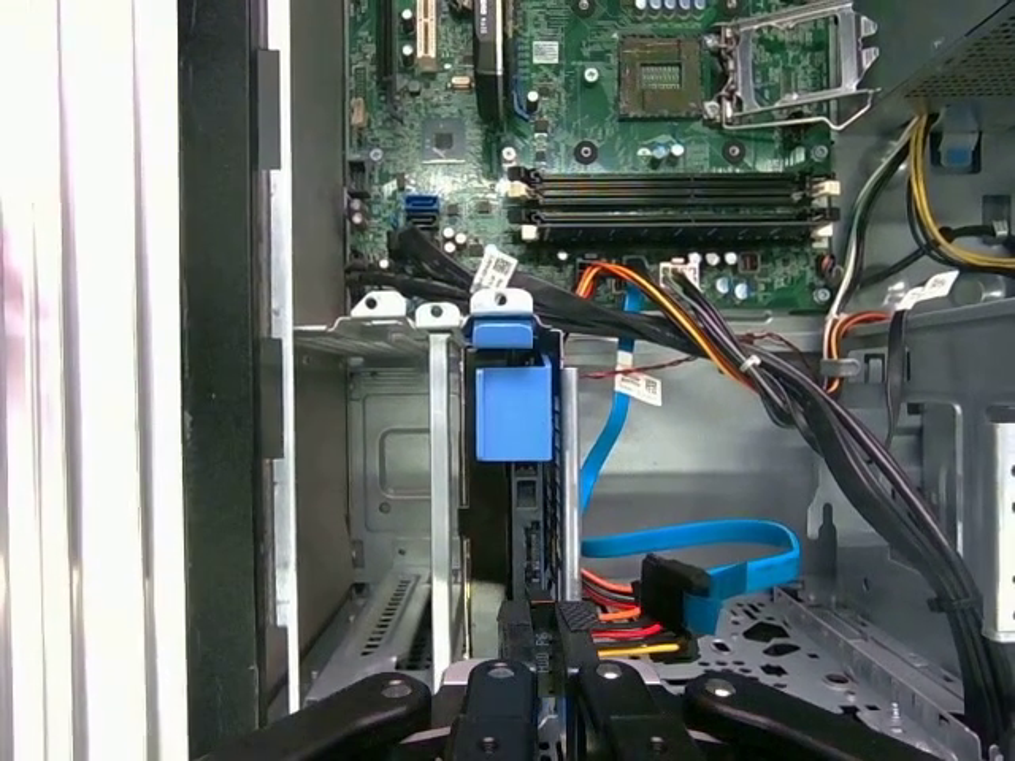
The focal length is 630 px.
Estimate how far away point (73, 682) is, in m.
0.34
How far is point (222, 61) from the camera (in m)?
0.16
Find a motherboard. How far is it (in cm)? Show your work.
Location: (555, 133)
Edge pixels: (349, 156), (831, 156)
Apparent size = 831 - 349 = 482 px
Physical size ≈ 24.4 cm
Distance = focal length · physical size / apparent size = 630 · 24.4 / 482 = 31.9 cm
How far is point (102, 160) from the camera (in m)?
0.34
